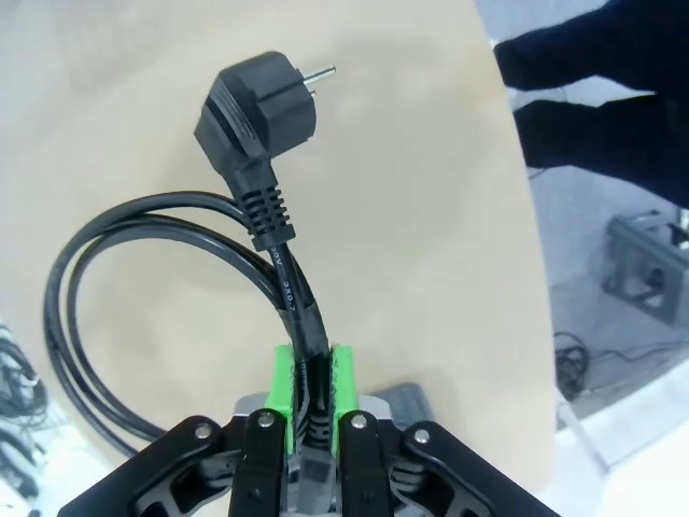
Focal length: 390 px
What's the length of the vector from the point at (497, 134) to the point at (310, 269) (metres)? 0.199
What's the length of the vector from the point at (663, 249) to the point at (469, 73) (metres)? 1.221
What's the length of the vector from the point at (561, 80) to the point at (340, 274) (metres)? 0.763
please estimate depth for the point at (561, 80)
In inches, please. 28.5
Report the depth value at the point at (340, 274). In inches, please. 13.4
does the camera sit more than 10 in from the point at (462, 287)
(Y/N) Y
